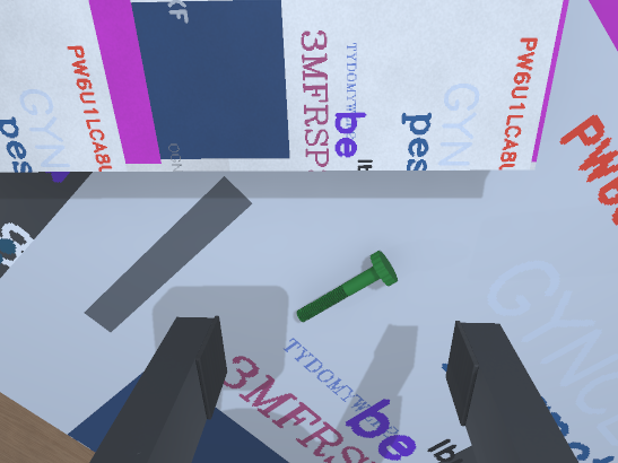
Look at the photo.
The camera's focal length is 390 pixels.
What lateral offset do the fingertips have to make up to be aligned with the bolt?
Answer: 6 mm right
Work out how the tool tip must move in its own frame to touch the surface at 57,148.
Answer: 90 mm left, 58 mm up, 24 mm forward
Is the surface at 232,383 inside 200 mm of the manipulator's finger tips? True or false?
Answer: true
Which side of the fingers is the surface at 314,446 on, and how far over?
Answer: 11 mm left
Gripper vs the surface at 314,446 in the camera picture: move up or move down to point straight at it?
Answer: down
